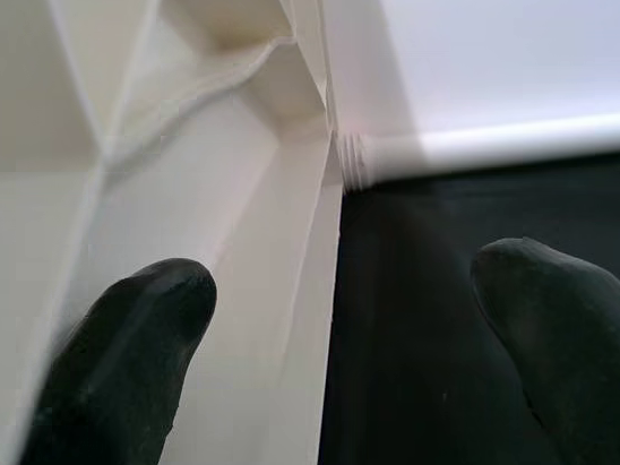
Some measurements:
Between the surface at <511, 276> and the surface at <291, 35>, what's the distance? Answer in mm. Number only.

125

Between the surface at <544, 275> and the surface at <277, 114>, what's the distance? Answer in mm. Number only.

169

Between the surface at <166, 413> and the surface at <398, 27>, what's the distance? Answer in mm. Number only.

359

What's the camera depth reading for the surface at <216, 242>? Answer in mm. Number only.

168

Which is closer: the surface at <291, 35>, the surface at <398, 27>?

surface at <291, 35>

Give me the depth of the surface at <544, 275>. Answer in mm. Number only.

77

